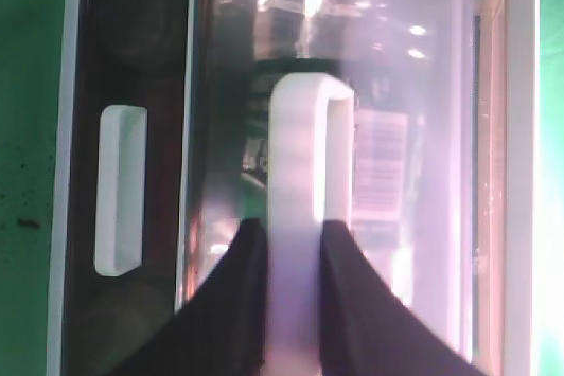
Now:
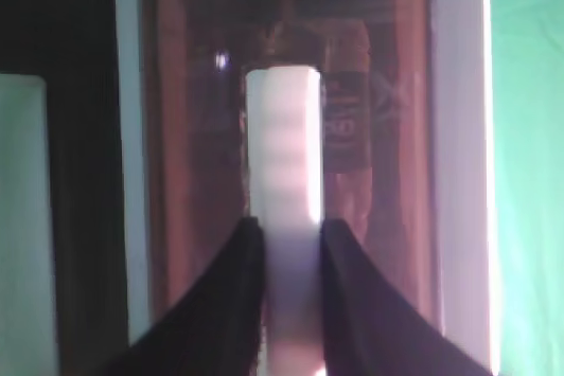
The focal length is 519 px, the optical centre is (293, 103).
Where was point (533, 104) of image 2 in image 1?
out of view
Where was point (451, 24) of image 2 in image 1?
[518, 95]
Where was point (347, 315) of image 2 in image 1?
on the gripper
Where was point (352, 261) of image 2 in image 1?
on the gripper
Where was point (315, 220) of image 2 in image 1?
moved
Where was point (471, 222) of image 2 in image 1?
[526, 201]
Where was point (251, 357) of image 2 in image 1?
on the gripper
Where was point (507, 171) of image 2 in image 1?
[562, 202]
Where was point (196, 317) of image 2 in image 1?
on the gripper
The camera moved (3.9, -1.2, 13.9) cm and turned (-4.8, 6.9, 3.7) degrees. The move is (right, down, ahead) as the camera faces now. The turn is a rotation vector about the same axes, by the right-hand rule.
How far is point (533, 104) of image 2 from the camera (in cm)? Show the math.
Same point in image 1: out of view, so can't triangulate
Depth ≈ 35.0 cm
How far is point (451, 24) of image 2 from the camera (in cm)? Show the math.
Same point in image 1: (518, 95)
Lens distortion: small
With the camera's turn undone = (518, 95) rotated by (4.8, -6.9, -3.7) degrees = (446, 41)
Shift in y = 41 - 24 = 17 px
Pixels from centre = 41 - 103 = -62 px
Depth = (focal length × move down - pixels from centre × move ahead) / shift = (519 × (-1.2) - (-62) × 13.9) / 17 = (-622.8 - (-861.8)) / 17 = 239 / 17 = 14.1 cm
